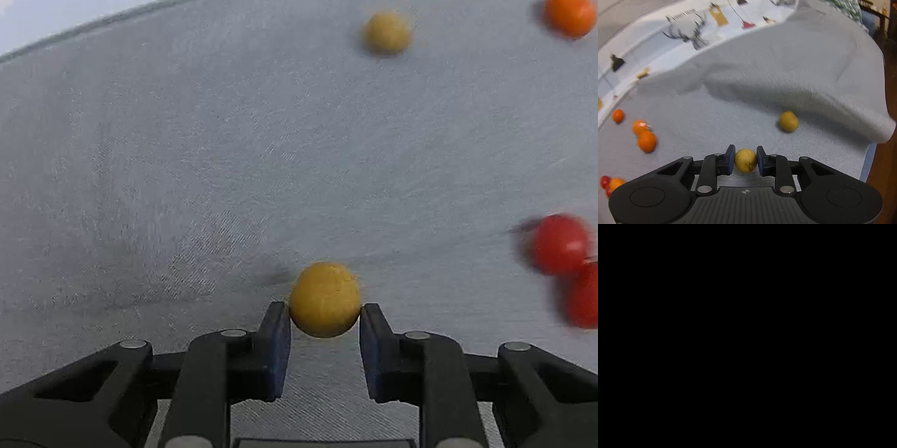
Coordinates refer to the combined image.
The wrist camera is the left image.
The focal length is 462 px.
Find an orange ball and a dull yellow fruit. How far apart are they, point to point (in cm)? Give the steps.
Orange ball: pixel (569, 12), depth ≈ 27.0 cm
Dull yellow fruit: pixel (386, 33), depth ≈ 26.3 cm
Gap in the image plane ≈ 13.7 cm
Depth gap = 27.0 - 26.3 = 0.7 cm
Total distance = sqrt(gap in the image plane^2 + depth gap^2) = sqrt(13.7^2 + 0.7^2) = 13.7 cm
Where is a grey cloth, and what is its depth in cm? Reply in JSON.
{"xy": [153, 173], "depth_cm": 23.7}
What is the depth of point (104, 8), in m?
0.298
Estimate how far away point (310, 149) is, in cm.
24.2
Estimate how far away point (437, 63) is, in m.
0.269
